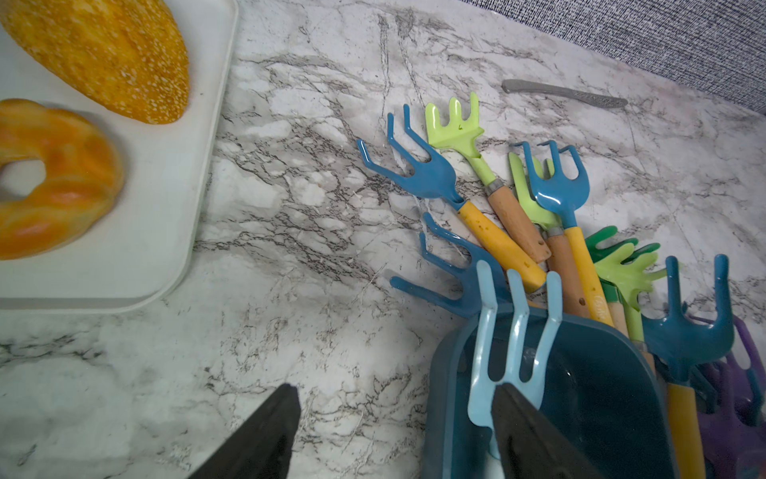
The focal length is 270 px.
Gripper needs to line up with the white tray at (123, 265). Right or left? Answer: left
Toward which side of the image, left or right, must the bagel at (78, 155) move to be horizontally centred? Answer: right
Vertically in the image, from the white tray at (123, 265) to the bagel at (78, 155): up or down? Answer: up
